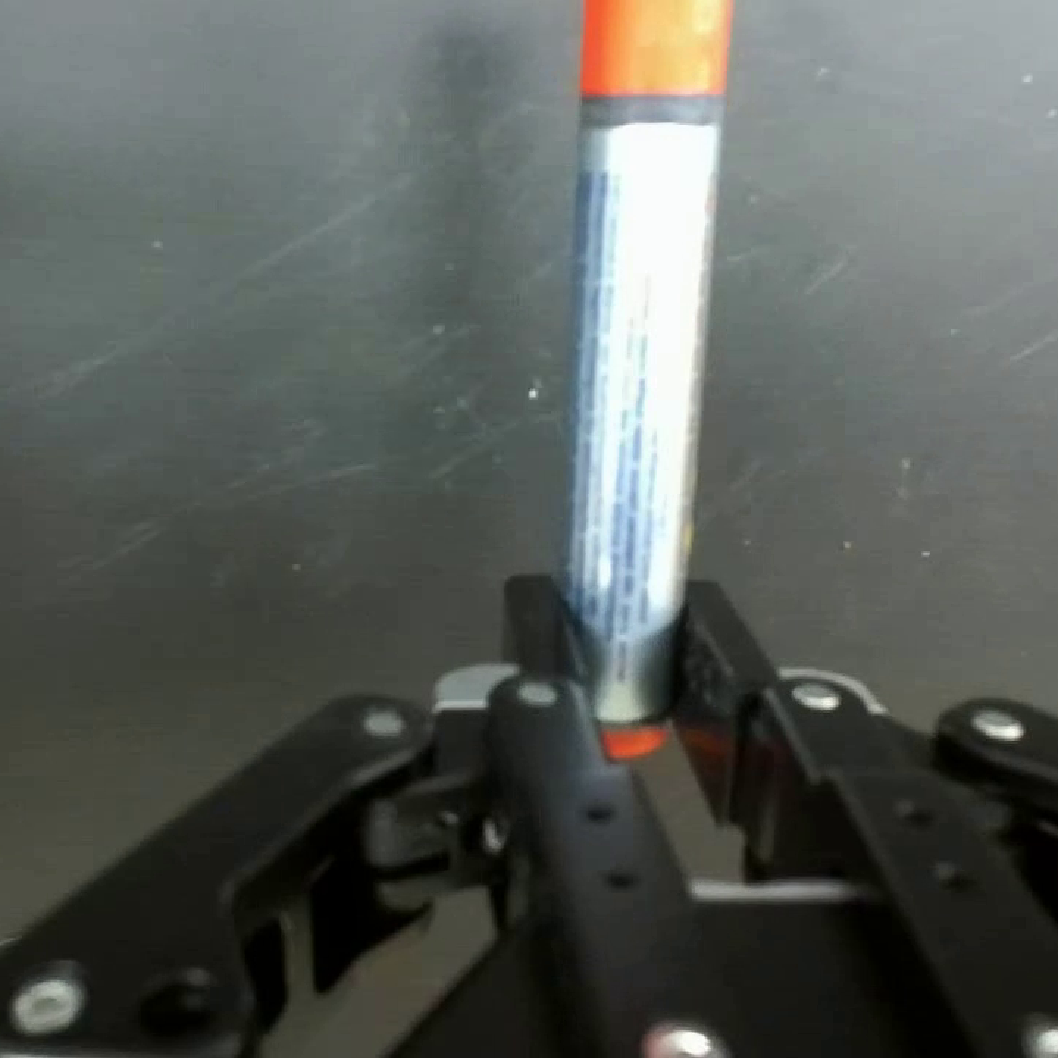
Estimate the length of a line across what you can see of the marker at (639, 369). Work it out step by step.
Physical size ≈ 1.8 cm
Opposite edges: (574, 366), (703, 373)
Size in pixels = √((703 − 574)² + (373 − 366)²) = 129 px
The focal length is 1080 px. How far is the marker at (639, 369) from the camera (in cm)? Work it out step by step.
Depth = focal length × physical size ÷ size in pixels = 1080 × 1.8 ÷ 129 = 15.1 cm
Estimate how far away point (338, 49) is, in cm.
18.9
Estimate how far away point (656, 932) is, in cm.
8.1
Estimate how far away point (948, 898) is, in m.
0.09
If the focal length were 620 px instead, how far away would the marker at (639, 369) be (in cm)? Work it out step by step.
Depth = focal length × physical size ÷ size in pixels = 620 × 1.8 ÷ 129 = 8.7 cm
